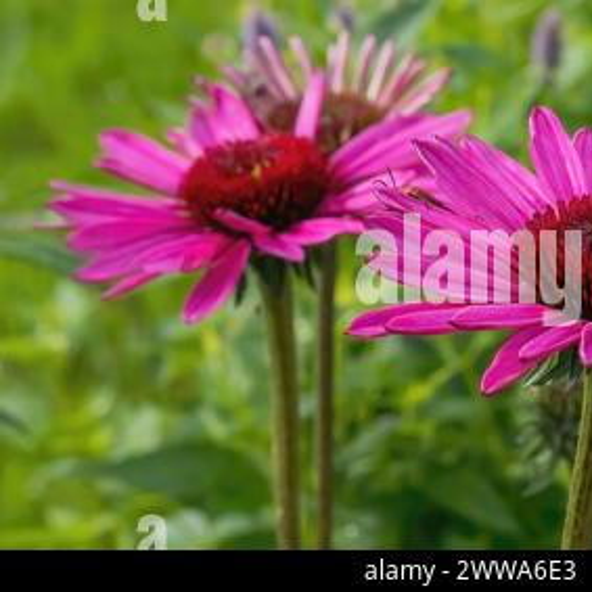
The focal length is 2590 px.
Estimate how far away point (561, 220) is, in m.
0.501
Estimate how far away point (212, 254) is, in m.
0.563
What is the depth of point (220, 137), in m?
0.612
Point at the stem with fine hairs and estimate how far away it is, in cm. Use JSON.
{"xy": [325, 394], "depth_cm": 60.6}
